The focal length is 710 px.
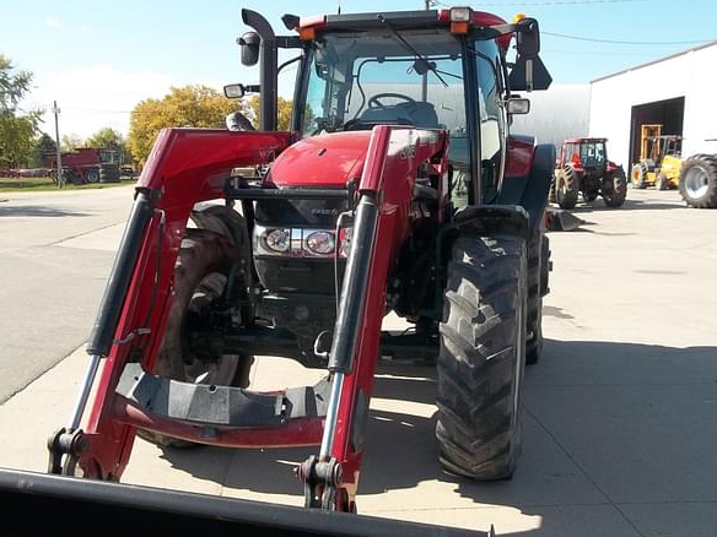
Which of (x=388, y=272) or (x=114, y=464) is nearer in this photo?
(x=114, y=464)

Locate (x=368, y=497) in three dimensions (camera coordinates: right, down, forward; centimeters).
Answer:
(5, 112, 346)

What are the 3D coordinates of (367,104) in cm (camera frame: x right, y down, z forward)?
(6, -105, 452)

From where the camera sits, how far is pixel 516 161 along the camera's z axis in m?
5.33

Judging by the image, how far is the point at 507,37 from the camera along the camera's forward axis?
15.7 ft

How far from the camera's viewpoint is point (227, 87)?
4.76 m

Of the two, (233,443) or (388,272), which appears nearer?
(233,443)

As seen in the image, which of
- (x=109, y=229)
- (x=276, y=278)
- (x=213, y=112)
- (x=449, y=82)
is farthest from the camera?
(x=213, y=112)

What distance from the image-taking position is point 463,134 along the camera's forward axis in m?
4.40

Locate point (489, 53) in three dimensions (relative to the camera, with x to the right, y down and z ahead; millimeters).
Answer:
(844, -1392, 4574)

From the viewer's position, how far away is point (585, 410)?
464 centimetres

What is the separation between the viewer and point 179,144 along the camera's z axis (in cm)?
333

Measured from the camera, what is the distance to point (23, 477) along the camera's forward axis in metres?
2.11

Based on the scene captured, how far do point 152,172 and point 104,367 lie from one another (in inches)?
34.7

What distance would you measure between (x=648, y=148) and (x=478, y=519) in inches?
1379

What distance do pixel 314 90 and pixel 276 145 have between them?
591 mm

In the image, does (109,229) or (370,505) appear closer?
(370,505)

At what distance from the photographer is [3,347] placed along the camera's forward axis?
5.93 meters

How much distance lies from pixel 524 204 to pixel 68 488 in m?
3.67

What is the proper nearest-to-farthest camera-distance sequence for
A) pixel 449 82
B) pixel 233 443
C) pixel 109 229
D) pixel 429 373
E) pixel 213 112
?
pixel 233 443, pixel 449 82, pixel 429 373, pixel 109 229, pixel 213 112

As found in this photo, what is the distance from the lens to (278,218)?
333 centimetres

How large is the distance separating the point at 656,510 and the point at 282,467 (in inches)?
72.9

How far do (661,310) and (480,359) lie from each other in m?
5.40
